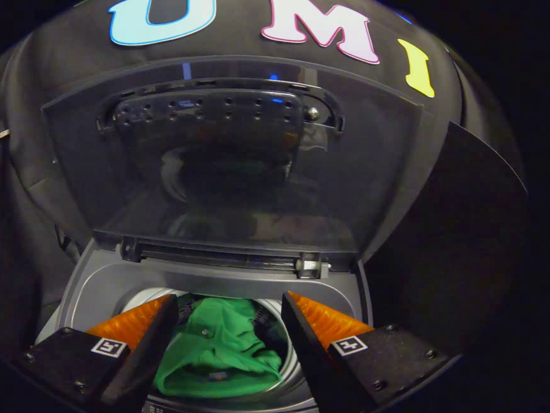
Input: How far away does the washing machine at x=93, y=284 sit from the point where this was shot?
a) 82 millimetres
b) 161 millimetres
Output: b) 161 millimetres
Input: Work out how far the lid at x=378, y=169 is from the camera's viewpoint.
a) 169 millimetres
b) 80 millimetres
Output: a) 169 millimetres
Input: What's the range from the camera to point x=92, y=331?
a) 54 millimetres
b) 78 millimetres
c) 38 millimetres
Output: a) 54 millimetres
